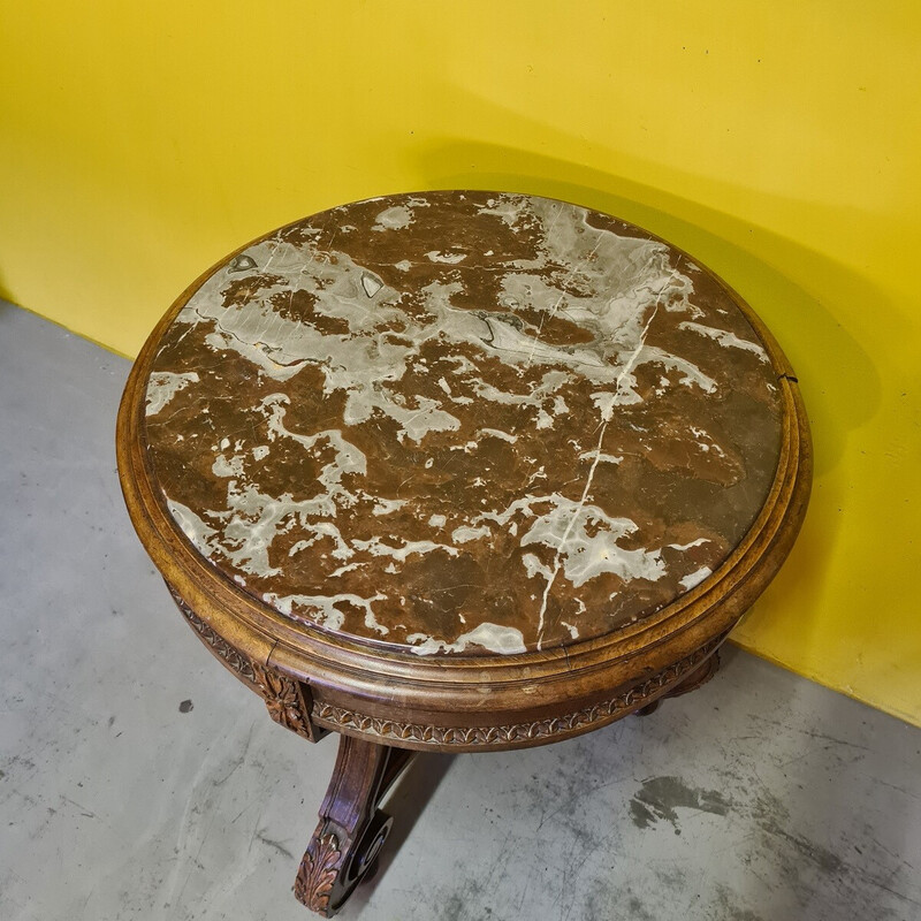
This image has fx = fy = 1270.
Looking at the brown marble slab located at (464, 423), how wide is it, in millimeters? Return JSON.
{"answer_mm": 644}

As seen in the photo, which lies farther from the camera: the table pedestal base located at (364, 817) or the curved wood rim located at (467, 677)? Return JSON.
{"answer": "table pedestal base"}

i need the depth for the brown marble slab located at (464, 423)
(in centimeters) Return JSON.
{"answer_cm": 129.3}

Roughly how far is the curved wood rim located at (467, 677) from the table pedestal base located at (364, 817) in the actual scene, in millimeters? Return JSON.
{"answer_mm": 460}

